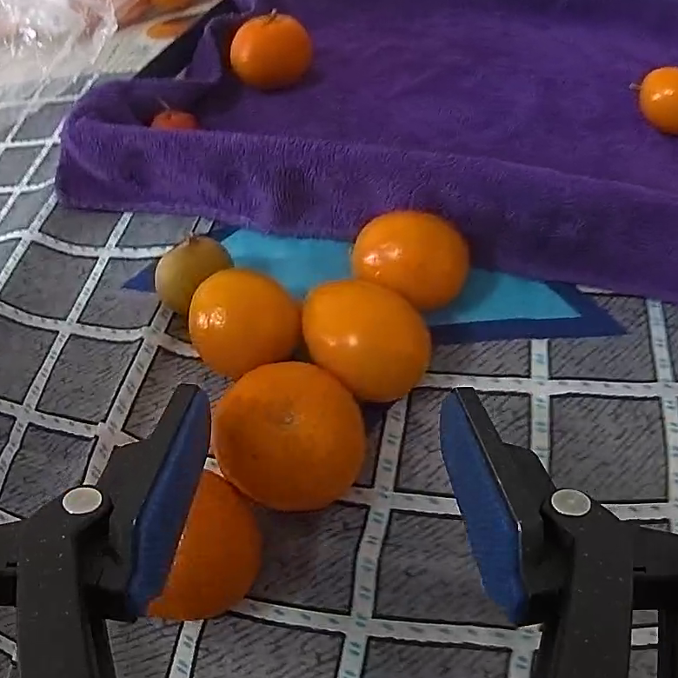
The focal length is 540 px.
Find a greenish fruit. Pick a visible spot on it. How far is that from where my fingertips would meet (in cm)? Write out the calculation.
Where the fingertips would meet: pixel (328, 408), depth ≈ 12.9 cm
Greenish fruit: pixel (191, 270), depth ≈ 16.9 cm
Ahead = object depth − fingertip depth = 16.9 − 12.9 = 4.0 cm
Right of the fingertips ≈ -4.4 cm
Down from the fingertips ≈ -3.3 cm
Straight-line distance = √(ahead² + right² + down²) = √(4.0² + (-4.4)² + (-3.3)²) = 6.8 cm
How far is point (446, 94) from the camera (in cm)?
24.4
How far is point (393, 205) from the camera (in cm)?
17.6
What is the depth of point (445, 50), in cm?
27.5
